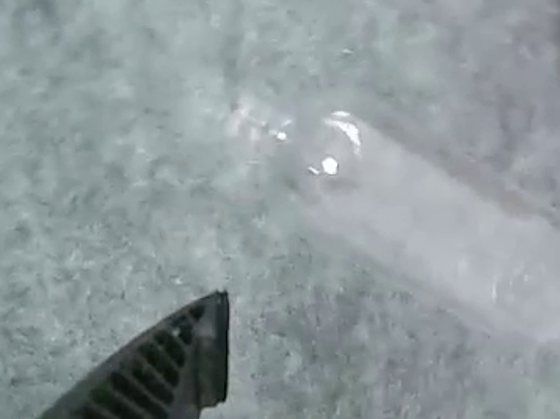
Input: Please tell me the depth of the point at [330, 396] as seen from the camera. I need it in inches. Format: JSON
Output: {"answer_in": 9.0}
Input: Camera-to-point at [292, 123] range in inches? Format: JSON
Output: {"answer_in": 8.1}
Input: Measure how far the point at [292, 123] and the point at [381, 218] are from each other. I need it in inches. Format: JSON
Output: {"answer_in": 1.7}
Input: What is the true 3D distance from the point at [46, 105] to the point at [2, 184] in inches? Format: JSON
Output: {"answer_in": 0.9}
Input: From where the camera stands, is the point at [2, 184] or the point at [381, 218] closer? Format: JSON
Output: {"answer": "point at [2, 184]"}
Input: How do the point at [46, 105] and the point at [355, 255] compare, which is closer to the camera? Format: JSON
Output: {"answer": "point at [46, 105]"}
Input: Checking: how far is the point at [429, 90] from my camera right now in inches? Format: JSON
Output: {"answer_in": 8.4}
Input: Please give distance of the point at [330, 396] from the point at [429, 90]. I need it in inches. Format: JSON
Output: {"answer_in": 4.0}
